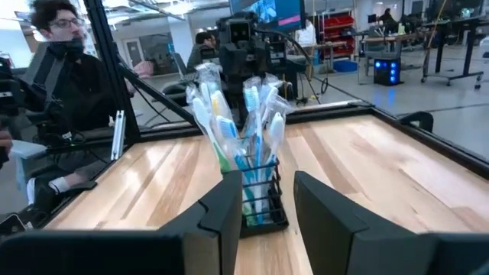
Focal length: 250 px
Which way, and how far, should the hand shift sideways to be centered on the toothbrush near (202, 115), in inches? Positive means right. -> -2.2
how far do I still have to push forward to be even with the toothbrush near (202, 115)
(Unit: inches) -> 6.6
